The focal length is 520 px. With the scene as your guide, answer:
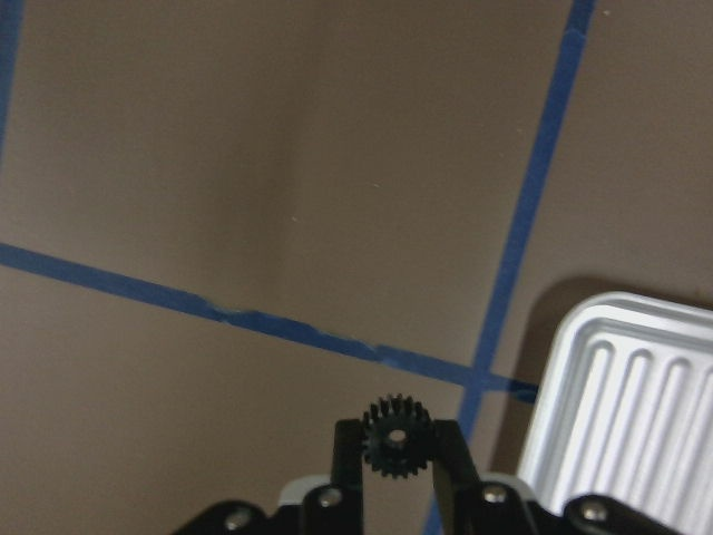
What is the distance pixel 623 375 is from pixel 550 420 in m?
0.04

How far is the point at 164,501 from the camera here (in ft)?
0.85

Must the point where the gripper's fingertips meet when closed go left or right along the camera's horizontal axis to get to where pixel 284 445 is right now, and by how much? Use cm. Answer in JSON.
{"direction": "left", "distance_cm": 4.9}

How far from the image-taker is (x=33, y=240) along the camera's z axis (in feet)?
0.78

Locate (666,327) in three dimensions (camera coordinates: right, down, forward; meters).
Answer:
(0.150, 0.029, 0.251)

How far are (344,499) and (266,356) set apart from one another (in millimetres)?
144

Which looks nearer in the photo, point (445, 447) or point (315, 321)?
point (445, 447)

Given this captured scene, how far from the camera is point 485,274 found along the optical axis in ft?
0.81

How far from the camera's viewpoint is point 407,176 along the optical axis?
237 mm

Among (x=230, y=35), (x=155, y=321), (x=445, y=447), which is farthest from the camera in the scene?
(x=155, y=321)

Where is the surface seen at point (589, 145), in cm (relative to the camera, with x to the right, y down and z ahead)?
(10.6, -5.6, 23.8)

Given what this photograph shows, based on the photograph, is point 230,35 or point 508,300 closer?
point 230,35

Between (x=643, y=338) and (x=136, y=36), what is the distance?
0.27 metres

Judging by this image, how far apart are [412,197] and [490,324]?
0.07m

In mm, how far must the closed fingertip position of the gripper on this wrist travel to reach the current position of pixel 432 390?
98

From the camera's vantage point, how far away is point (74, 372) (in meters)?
0.25

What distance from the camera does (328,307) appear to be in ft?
0.81

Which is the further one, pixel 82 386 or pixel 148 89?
pixel 82 386

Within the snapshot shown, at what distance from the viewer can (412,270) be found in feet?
0.80

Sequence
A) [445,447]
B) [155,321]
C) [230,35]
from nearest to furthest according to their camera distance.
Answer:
[445,447] → [230,35] → [155,321]

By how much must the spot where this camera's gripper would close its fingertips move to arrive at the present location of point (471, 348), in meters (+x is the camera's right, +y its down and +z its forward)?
(0.043, -0.018, 0.092)

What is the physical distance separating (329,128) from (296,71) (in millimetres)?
28

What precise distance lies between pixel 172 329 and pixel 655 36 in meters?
0.26

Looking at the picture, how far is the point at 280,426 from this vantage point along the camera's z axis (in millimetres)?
255

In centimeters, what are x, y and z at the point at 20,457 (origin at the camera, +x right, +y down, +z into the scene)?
(-16.7, 9.4, 25.4)

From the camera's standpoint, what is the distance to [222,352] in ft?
0.82

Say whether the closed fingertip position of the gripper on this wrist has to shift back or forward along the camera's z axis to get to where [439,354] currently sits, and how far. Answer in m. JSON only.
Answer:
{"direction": "forward", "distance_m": 0.092}
